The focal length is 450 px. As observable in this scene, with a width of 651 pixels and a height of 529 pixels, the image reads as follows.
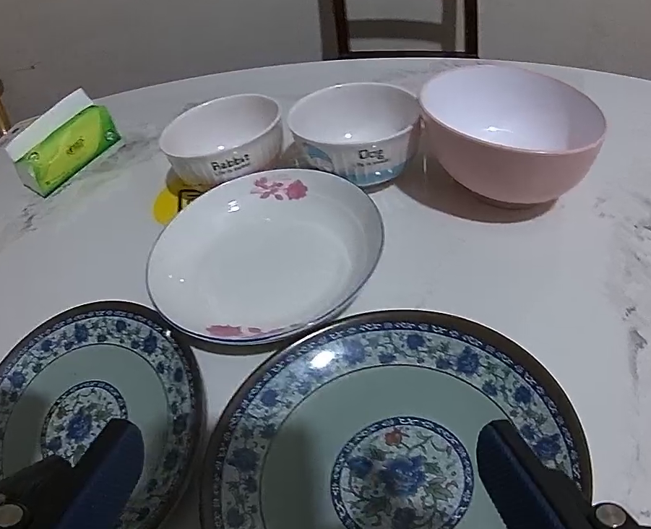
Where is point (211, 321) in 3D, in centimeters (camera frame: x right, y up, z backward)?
(-7.7, -3.8, -29.2)

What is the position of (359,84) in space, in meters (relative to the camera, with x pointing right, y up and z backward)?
(0.033, 0.169, -0.392)

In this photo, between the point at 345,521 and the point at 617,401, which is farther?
the point at 617,401

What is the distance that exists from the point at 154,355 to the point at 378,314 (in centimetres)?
14.7

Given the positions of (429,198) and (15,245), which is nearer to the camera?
(429,198)

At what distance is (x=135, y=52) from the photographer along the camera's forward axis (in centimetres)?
114.5

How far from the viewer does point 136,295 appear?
330 millimetres

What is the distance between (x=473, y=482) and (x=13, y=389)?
1.046 feet

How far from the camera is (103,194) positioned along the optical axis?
0.450 metres

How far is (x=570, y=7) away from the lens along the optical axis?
0.924 meters

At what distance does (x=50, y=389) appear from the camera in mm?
268

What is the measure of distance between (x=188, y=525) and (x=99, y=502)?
0.529ft

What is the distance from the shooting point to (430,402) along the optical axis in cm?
23.1

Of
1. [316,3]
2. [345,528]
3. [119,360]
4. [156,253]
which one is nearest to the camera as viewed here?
[345,528]

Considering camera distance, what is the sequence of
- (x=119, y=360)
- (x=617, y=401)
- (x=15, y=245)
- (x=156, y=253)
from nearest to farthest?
(x=617, y=401) < (x=119, y=360) < (x=156, y=253) < (x=15, y=245)

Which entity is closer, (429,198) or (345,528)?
(345,528)

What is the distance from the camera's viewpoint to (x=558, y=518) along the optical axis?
64 mm

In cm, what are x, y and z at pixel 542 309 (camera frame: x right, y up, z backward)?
(14.5, -2.8, -27.0)

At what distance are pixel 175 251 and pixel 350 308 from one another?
0.466 feet

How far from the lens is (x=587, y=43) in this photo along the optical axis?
98.7cm

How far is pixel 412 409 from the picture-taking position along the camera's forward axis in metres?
0.230

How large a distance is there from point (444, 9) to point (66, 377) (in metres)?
1.175

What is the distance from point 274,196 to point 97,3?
116.0cm
